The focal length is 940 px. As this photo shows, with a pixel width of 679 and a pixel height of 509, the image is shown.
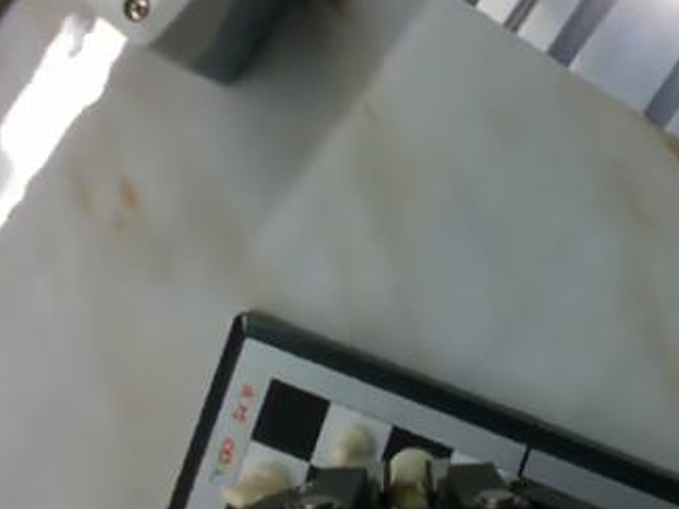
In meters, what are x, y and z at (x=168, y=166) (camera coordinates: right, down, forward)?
(-0.062, -0.032, 0.354)

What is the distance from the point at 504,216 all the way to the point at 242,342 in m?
0.102

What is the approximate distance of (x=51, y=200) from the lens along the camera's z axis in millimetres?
363

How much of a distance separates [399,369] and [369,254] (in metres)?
0.043

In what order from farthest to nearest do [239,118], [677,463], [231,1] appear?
[239,118], [677,463], [231,1]

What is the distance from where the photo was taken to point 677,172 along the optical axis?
318mm

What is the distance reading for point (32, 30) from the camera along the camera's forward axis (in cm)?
36.3

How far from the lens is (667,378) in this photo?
32.0 centimetres

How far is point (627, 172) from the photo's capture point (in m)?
0.321

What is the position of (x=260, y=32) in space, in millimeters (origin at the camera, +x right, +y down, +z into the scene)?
(-28, -79, 338)

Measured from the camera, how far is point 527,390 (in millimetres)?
329

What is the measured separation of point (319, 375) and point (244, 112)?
10.0 centimetres

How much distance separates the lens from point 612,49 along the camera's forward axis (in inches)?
12.74

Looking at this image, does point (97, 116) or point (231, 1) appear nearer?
point (231, 1)

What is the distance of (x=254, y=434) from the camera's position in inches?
13.12

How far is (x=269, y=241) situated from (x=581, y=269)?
11.2cm

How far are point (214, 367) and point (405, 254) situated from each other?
0.081 m

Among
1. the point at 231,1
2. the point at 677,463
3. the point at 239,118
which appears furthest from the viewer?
the point at 239,118

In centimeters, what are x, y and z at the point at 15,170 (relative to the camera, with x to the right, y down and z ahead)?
(-12.0, -3.2, 36.6)

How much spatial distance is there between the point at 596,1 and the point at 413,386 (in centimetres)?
14.9

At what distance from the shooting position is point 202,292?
13.87 inches

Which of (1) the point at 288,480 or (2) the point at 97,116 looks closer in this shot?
(1) the point at 288,480

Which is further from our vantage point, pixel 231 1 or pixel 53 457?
pixel 53 457
